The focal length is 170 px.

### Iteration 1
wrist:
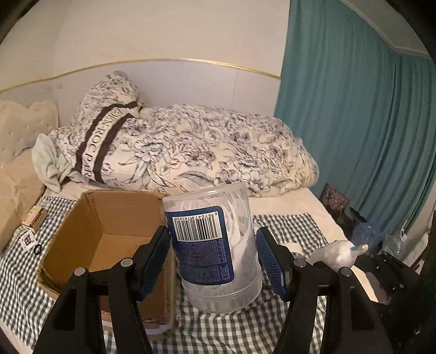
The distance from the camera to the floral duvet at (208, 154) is 61.7 centimetres.
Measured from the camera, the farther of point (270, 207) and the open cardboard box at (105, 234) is point (270, 207).
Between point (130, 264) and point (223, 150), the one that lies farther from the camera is point (223, 150).

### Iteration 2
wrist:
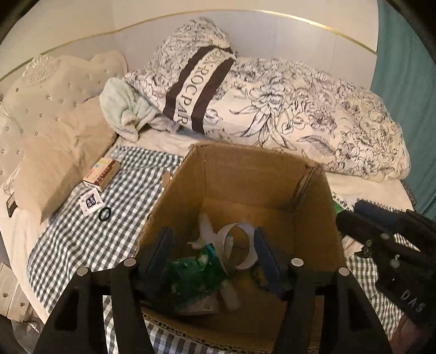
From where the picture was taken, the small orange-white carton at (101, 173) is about 39.3 centimetres away.

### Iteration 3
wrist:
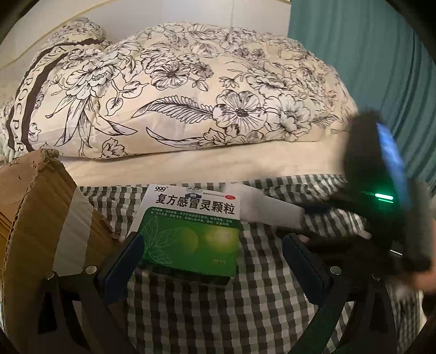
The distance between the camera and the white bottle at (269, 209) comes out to 19.6 centimetres.
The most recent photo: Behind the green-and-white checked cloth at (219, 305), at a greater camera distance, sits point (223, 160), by 16.9 centimetres.
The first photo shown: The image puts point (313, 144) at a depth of 141.1 centimetres.
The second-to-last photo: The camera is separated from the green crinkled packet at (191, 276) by 18.3 centimetres.
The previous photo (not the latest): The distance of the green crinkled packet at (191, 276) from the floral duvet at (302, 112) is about 47.8 centimetres.
